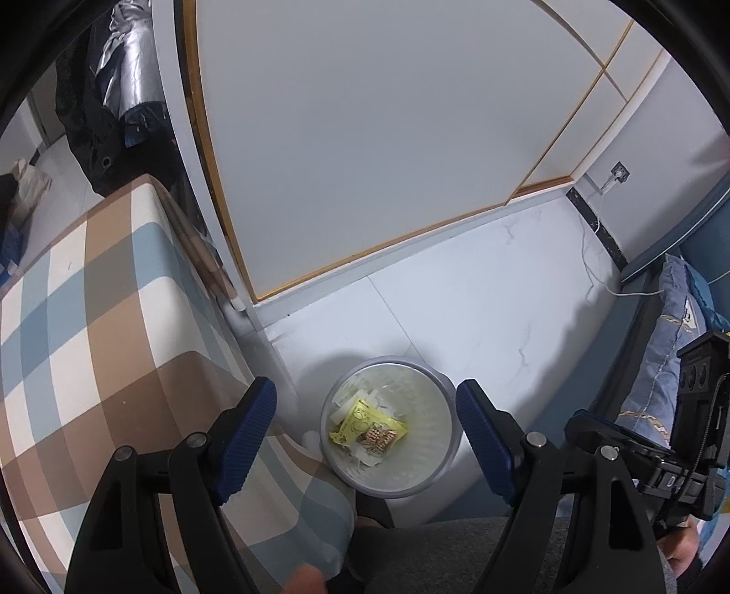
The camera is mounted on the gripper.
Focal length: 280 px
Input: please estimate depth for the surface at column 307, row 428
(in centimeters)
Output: about 53.8 centimetres
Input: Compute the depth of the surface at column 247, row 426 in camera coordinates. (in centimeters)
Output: about 8.2 centimetres
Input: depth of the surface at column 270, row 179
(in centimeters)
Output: about 27.0 centimetres
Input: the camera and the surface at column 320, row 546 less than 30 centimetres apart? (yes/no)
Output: yes
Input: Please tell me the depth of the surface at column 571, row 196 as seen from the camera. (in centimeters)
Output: about 109.9 centimetres
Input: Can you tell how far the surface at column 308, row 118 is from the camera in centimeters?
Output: about 22.2 centimetres
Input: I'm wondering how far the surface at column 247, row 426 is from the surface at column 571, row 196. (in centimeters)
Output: about 166.1 centimetres
